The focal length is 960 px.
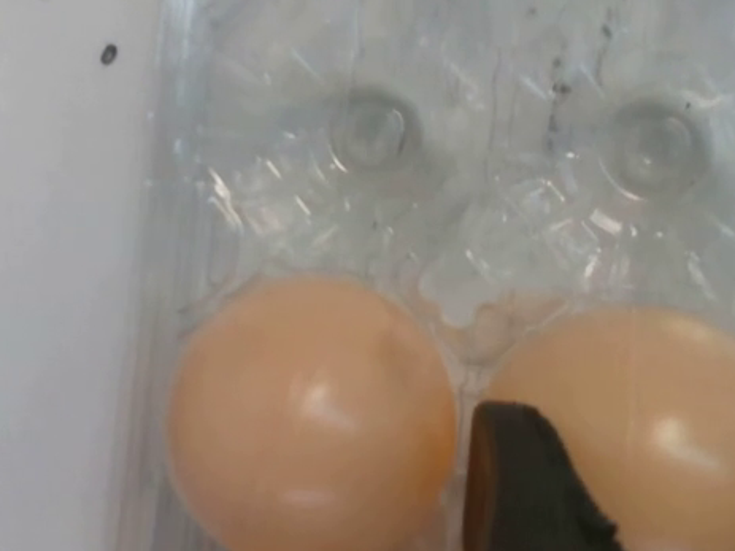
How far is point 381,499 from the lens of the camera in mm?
127

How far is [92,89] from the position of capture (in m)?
0.162

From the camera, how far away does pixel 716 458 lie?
11.5cm

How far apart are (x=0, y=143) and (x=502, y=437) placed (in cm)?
10.5

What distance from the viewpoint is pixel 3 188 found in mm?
162

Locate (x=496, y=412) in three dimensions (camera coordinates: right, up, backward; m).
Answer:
(0.015, -0.016, -0.114)

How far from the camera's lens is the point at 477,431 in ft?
0.370

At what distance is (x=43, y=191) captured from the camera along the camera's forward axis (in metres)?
0.161

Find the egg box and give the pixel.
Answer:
(443, 123)

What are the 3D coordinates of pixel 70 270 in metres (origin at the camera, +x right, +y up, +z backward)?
(-0.051, 0.001, -0.161)

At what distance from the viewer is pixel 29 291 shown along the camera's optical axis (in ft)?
0.531

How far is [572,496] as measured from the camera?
0.091 meters
